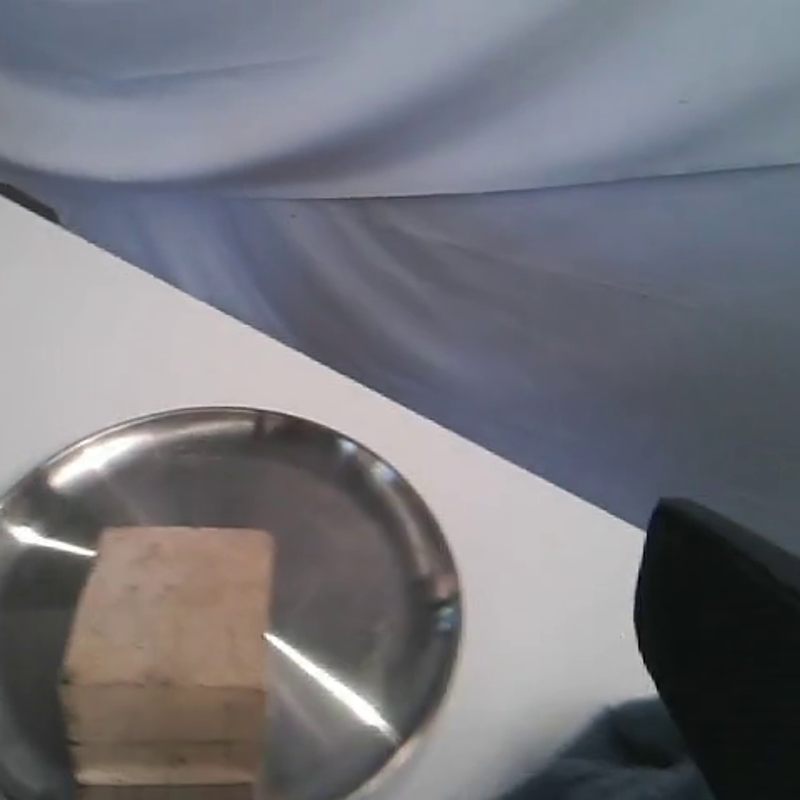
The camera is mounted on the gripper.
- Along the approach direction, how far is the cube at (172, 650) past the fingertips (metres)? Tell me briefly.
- 0.166 m forward.
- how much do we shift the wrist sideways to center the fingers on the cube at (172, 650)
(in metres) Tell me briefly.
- Around 0.049 m left.
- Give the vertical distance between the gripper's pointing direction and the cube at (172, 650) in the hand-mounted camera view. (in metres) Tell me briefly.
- Just 0.145 m down.
